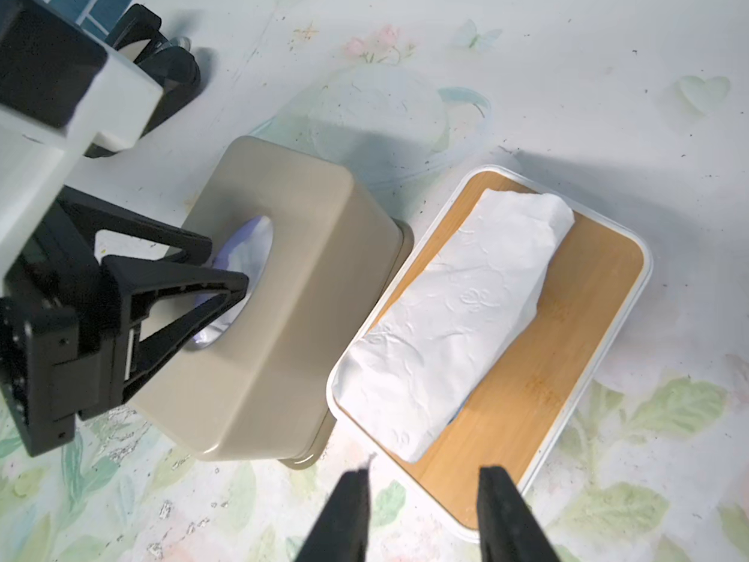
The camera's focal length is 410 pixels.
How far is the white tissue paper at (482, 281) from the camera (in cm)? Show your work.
Actual size ≈ 13.7 cm
Opposite edges: (363, 429), (553, 195)
Size in the image = √((553 − 363)² + (429 − 195)²) = 301 px
Distance = focal length × actual size ÷ size in the image = 410 × 13.7 ÷ 301 = 18.7 cm
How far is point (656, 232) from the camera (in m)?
0.287
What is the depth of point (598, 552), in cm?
23.3
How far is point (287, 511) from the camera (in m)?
0.286
